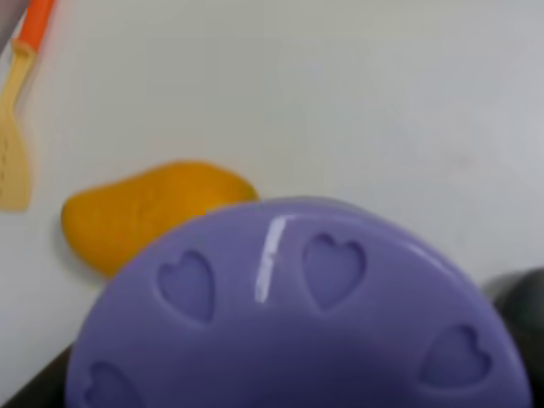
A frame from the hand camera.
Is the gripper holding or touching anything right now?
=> It looks to be holding the purple object with the heart-shaped indentations.
Tell me the distance between the camera and the yellow spatula at column 6, row 136. Use a full sentence.
=> By my estimate, the yellow spatula at column 6, row 136 is 14.5 in from the camera.
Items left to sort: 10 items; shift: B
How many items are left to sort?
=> There are 10 items left to sort.
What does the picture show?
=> A rounded purple object with heart-shaped indentations fills the lower part of the view, with an orange-yellow mango-like item and a yellow spatula on a white surface behind it.
What's the z-distance of pixel column 284, row 166 from the camera? Use a full sentence.
=> Looking through the camera, pixel column 284, row 166 is about 13.7 in away.
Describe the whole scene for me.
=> The camera looks at a plain white surface, with a shiny purple object marked with hearts close up at the bottom. An orange-yellow object shaped like a mango is partly hidden behind it. A pale yellow spatula with an orange handle is at the upper left, and dark parts show at the lower corners.
Along the viewing direction, how far away is pixel column 288, row 152? Use a full sentence.
=> In camera coordinates, pixel column 288, row 152 has a depth of 13.8 in.
